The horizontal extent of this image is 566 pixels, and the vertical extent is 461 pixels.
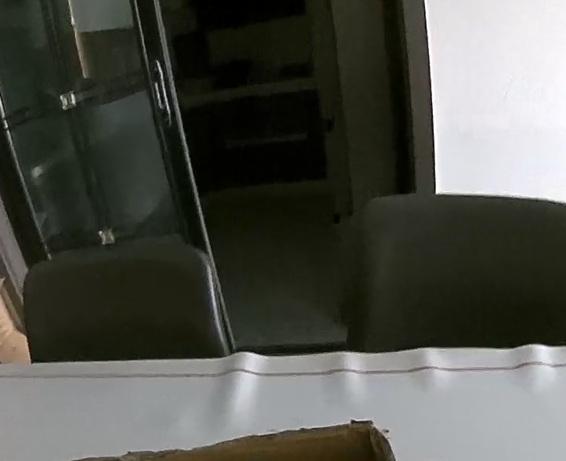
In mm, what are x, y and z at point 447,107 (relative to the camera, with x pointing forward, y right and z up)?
(1213, 423, 344)

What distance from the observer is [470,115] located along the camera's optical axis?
1.212 metres

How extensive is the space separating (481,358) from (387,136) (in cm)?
107.2

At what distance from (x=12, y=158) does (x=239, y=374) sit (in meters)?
1.452

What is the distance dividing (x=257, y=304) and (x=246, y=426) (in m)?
1.586

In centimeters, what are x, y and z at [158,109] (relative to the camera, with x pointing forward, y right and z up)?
(143.0, -37.9, 38.6)

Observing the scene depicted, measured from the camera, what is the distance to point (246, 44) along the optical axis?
2.815 m

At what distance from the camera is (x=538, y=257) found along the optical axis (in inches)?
25.58

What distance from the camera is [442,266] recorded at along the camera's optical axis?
2.274 feet

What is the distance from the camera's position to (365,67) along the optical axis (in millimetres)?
1414

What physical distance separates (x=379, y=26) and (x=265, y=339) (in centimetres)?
119.3

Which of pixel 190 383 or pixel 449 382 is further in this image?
pixel 190 383

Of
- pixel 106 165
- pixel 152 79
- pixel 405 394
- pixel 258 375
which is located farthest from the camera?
pixel 106 165

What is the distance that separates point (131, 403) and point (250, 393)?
154 mm

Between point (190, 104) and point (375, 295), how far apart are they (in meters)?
2.585

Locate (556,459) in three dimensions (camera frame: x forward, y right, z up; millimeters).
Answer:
(362, 258, -201)

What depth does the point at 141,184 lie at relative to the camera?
1577 millimetres

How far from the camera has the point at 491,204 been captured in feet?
2.237

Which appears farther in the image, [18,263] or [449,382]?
[18,263]

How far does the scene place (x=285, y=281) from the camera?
2.217 metres

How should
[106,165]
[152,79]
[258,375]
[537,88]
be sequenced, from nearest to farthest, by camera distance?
1. [258,375]
2. [537,88]
3. [152,79]
4. [106,165]

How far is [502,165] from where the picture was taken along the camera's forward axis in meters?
1.251

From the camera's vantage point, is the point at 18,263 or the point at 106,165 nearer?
the point at 106,165
